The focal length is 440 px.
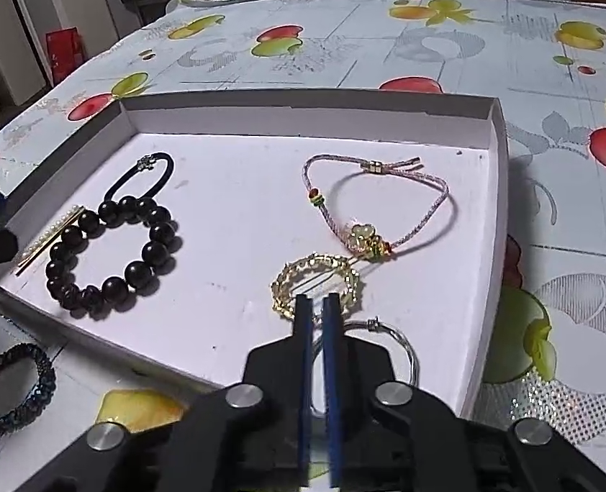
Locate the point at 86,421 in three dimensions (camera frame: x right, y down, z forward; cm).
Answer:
(-10.0, 8.3, 17.7)

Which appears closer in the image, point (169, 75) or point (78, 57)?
point (169, 75)

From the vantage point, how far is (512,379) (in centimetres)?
15.8

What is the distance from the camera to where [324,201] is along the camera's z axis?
248 mm

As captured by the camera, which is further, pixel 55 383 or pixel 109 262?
pixel 109 262

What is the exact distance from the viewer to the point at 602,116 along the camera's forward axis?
263 mm

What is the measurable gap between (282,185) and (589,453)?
8.52 inches

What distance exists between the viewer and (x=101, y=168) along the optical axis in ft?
1.066

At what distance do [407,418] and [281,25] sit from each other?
0.514m

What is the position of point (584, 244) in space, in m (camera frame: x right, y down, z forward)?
(0.144, 0.003, 0.194)

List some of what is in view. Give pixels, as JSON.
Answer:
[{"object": "silver ring", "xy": [397, 335]}]

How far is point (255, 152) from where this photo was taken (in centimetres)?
29.7

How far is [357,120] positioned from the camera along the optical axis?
10.71 inches

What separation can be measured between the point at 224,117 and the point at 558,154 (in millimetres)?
232

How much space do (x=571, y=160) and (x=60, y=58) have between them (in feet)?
8.070

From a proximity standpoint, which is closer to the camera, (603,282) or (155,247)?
(603,282)

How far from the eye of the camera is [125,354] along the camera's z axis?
16.2cm

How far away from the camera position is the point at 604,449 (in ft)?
0.414
